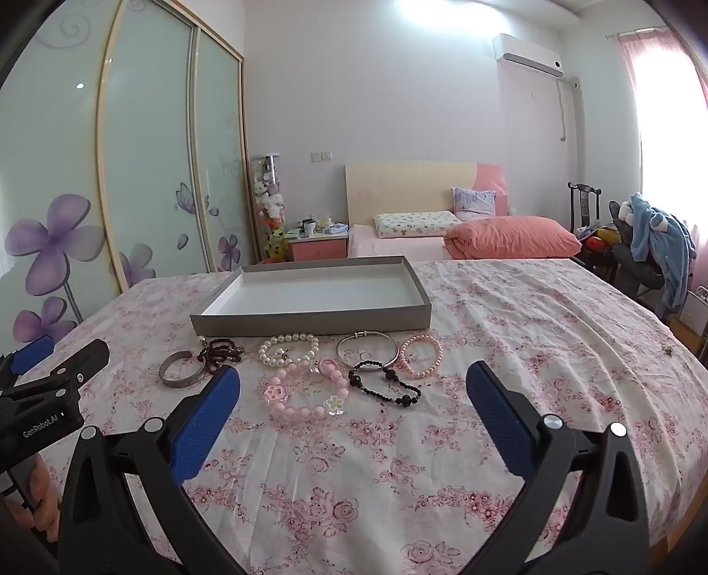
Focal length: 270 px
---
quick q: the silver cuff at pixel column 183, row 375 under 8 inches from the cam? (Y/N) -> N.
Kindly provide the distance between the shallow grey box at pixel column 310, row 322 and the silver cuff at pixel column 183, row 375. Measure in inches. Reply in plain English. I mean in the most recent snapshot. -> 6.8 inches
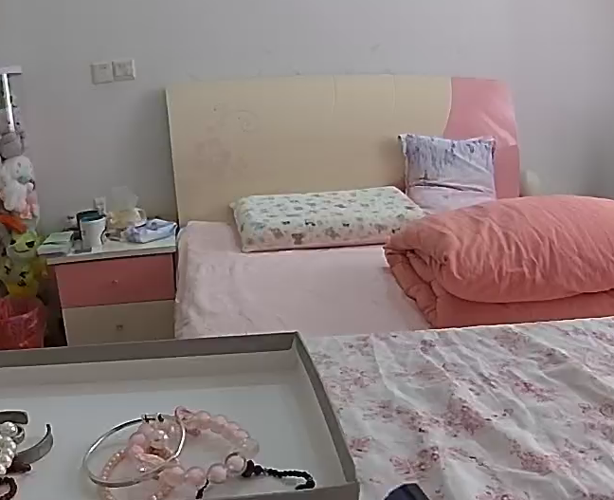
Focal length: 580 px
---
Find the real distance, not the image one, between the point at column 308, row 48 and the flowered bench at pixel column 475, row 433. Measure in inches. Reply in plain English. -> That's roughly 84.3 inches.
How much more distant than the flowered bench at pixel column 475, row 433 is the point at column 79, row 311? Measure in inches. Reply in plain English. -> My estimate is 63.9 inches.
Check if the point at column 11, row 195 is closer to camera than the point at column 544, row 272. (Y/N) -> N.
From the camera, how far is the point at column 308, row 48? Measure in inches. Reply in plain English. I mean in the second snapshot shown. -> I'd estimate 90.9 inches.
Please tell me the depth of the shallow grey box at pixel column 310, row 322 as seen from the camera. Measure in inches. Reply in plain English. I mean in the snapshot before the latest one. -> Roughly 12.9 inches.
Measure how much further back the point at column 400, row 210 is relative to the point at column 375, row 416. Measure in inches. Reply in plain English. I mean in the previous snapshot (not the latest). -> The point at column 400, row 210 is 80.8 inches farther back.
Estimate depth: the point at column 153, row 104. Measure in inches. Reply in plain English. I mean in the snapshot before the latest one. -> About 34.5 inches from the camera.
